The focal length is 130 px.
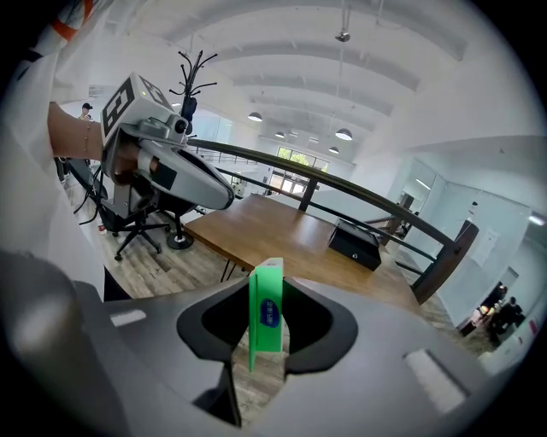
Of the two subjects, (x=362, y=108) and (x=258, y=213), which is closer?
(x=258, y=213)

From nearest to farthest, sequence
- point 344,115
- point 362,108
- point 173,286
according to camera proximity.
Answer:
point 173,286 < point 362,108 < point 344,115

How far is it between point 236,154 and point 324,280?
1029mm

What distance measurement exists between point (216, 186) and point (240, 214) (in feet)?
1.568

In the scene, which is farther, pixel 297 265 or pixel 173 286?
pixel 173 286

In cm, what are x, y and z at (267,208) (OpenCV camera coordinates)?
(-3.5, -4.2, 73.2)

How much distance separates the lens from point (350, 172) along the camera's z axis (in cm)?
426.2

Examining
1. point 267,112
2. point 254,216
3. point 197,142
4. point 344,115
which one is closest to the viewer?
point 254,216

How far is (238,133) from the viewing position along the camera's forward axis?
15.963ft

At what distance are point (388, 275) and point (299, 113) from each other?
17.761ft

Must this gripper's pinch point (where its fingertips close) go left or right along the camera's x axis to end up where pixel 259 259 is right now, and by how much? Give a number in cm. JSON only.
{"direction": "left", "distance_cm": 3.7}

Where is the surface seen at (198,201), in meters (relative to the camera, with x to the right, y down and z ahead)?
(-0.072, -0.014, 0.112)

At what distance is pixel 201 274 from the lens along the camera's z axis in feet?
3.229

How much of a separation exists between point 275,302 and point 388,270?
2.381 ft

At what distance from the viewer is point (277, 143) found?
16.299 ft

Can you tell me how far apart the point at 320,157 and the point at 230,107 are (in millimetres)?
4120

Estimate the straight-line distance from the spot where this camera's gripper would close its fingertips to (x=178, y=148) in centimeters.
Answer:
17.6

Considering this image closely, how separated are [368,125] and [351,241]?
4700mm

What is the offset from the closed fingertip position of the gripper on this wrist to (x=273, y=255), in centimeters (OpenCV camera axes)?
(0.6, 7.6, 29.9)

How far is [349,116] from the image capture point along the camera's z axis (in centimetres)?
317.9

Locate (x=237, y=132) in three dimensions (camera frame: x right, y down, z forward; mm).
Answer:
(-1572, -3553, 4823)

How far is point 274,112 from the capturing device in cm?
432.1

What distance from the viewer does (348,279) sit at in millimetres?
392

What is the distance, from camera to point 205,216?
48.1cm

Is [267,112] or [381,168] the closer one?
[381,168]

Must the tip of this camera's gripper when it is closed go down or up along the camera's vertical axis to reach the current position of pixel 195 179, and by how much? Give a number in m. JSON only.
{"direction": "up", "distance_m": 0.086}

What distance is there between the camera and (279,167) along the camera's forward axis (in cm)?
87.6
